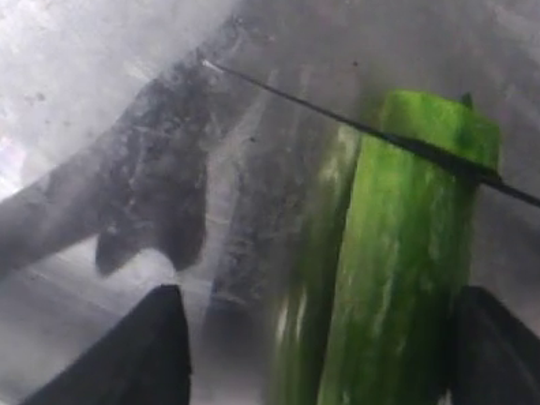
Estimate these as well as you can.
> distance camera the surface at [255, 225]
I need it in cm. Leave out the unit.
13.0
> what depth is the plate at [55, 37] at
I need it in cm. Leave out the unit.
11.9
> Where along the depth axis is the surface at [522, 32], counting from the camera (cm)? Leave out the unit.
13.2
> Distance of the surface at [83, 404] from the lens (cm)? Leave out the unit.
8.3
> What depth does the camera see the surface at [53, 195] at (cm)? Leave out the unit.
12.4
> Where along the depth axis is the surface at [314, 187], counting from the camera (cm)? Leave out the unit.
13.0
